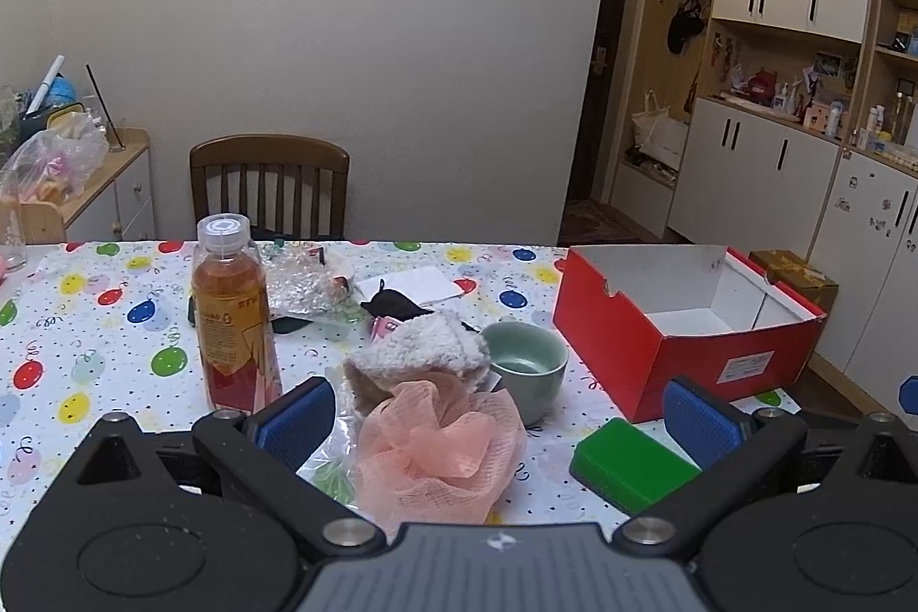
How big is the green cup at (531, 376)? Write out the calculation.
True size ≈ 10.0 cm
Endpoints: (521, 322), (539, 419)
Size in pixels = √((539 - 521)² + (419 - 322)²) = 99 px
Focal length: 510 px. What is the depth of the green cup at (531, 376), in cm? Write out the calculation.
Distance from the camera = focal length · true size / size in pixels = 510 · 10.0 / 99 = 51.5 cm
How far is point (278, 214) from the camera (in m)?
1.35
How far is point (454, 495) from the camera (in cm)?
32.7
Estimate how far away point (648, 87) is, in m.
3.23
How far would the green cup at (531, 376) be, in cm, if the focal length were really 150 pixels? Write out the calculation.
Distance from the camera = focal length · true size / size in pixels = 150 · 10.0 / 99 = 15.2 cm
